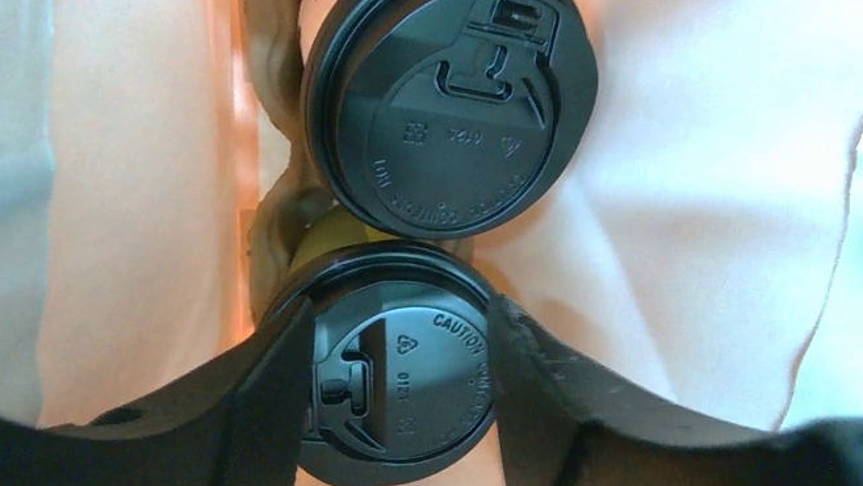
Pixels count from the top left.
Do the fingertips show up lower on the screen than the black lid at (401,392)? No.
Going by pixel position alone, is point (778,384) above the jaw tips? No.
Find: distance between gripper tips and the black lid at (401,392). The black lid at (401,392) is located 0.023 m from the end effector's fingertips.
